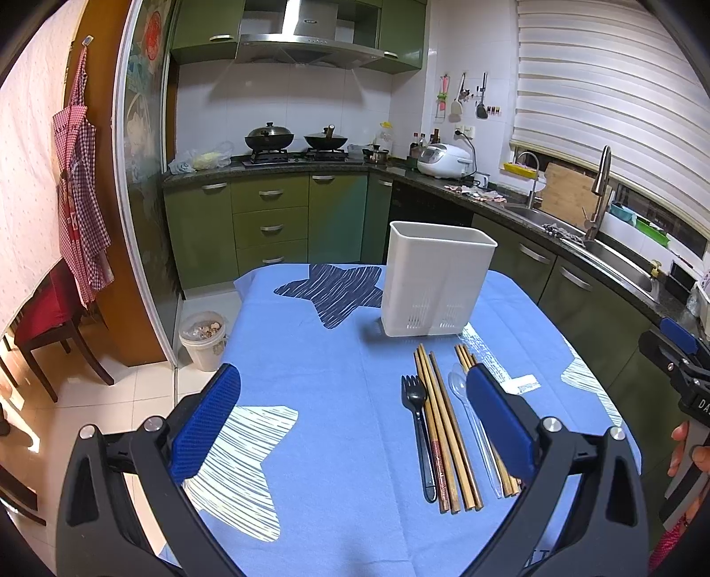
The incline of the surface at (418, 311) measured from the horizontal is 89 degrees.
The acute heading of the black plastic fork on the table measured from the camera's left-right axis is 88 degrees.
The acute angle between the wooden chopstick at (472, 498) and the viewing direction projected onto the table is 7 degrees.
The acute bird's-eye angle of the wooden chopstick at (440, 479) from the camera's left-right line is 89 degrees.
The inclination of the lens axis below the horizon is 32 degrees.
